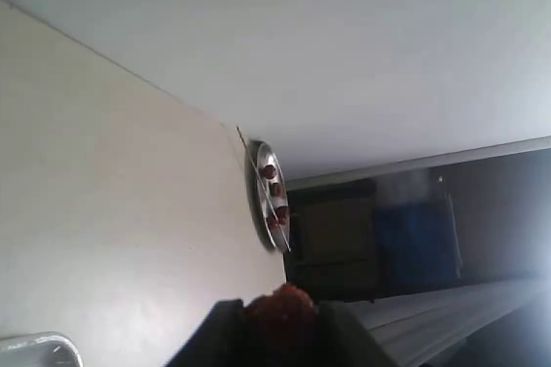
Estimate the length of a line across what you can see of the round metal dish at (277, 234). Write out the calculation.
Actual size ≈ 19.7 cm
Edges: (264, 142), (279, 251)
Apparent size = √((279 − 264)² + (251 − 142)²) = 110 px
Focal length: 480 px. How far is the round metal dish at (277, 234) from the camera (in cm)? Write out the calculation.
Distance = focal length × actual size / apparent size = 480 × 19.7 / 110 = 86.0 cm
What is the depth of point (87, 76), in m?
0.386
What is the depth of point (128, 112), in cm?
43.9
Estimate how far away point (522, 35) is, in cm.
54.2
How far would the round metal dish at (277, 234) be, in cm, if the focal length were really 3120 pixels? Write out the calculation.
Distance = focal length × actual size / apparent size = 3120 × 19.7 / 110 = 558.8 cm
